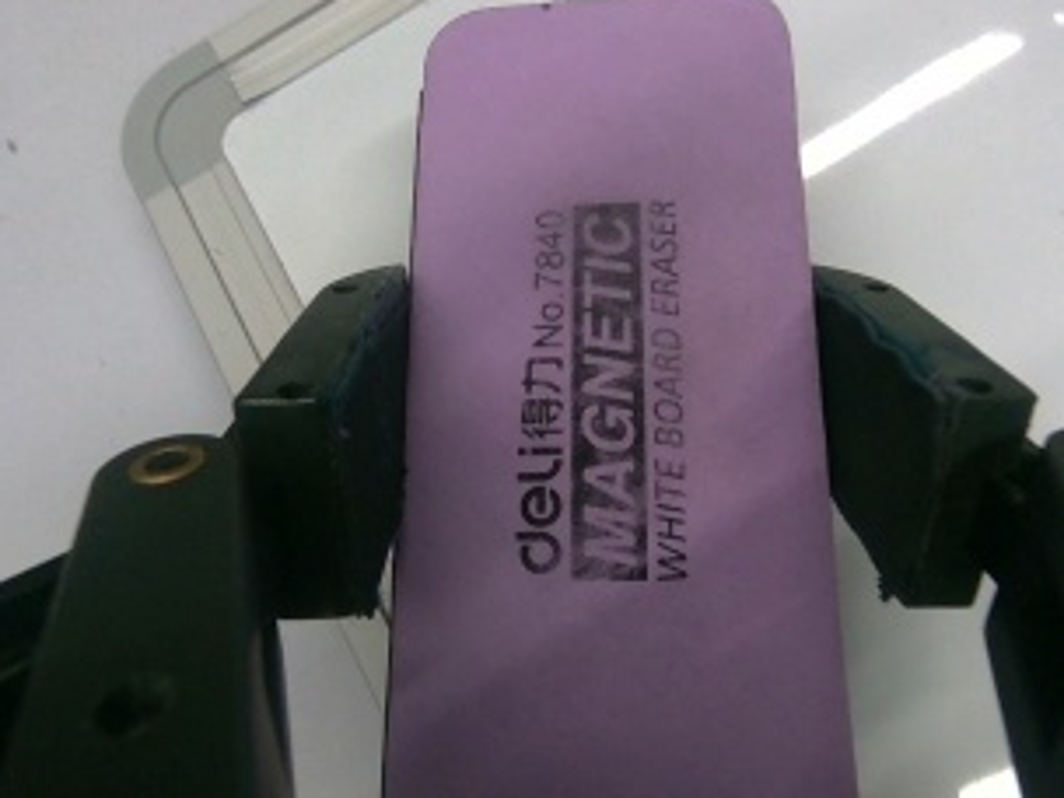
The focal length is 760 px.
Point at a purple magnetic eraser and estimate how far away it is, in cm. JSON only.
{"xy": [617, 635], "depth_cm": 8.5}
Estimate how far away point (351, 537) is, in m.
0.078
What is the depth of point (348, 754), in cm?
11.9
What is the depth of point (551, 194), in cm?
10.2
